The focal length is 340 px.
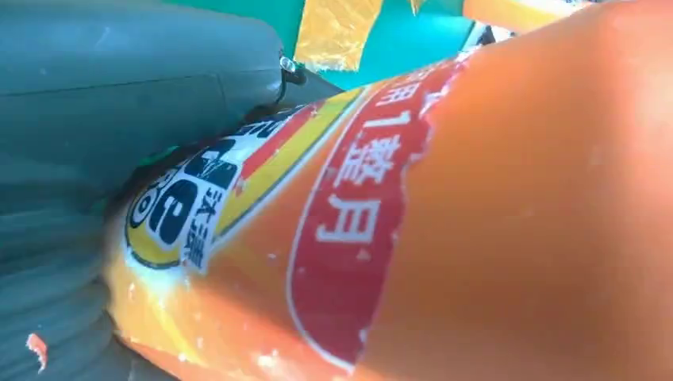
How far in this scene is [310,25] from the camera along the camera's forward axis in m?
0.381

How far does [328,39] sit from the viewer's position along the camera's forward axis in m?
0.408

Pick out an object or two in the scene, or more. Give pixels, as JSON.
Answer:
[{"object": "label", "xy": [341, 206]}]

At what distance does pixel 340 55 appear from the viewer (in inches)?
17.23
